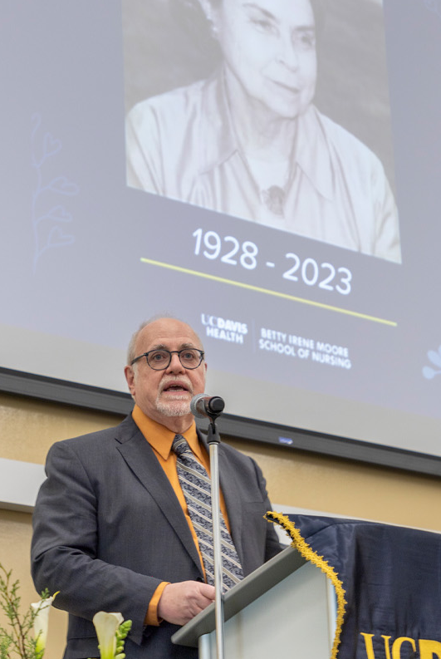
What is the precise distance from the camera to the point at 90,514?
7.77ft

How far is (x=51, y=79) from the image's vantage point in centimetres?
334

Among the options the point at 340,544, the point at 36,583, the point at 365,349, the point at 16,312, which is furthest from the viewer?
the point at 365,349

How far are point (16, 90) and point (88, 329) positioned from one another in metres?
0.66

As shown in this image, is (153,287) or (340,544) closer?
(340,544)

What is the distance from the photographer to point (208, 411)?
6.63ft

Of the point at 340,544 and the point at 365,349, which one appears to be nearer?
the point at 340,544

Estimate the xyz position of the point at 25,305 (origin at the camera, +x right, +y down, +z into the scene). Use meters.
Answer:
(-0.49, -0.06, 3.10)

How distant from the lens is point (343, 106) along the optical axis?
3991 millimetres

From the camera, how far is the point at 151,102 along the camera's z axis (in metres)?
3.50

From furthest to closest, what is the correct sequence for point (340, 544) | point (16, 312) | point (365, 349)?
1. point (365, 349)
2. point (16, 312)
3. point (340, 544)

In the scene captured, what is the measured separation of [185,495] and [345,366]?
4.13 ft

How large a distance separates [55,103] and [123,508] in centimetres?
136

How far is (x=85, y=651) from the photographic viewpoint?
2.27 meters

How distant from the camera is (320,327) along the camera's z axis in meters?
3.62

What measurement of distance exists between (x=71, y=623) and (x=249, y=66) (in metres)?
2.05

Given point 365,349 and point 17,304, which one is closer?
point 17,304

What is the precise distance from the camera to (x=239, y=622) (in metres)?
1.98

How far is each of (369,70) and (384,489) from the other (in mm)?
1404

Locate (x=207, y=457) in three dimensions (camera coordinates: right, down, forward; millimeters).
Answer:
(-29, 275, 2617)

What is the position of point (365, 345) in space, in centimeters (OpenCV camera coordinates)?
(44, 5, 371)

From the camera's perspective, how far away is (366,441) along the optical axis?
367 centimetres

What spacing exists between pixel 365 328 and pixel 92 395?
959mm
